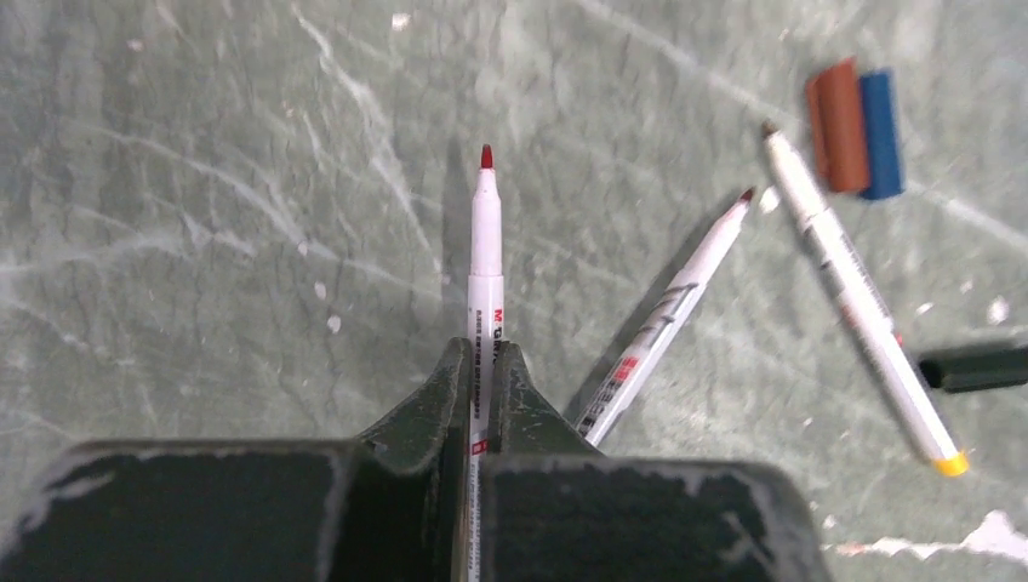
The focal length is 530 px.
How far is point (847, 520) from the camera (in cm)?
17.8
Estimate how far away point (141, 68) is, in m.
0.15
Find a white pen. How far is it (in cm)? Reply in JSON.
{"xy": [862, 306], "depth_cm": 16.8}
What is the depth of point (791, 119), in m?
0.17
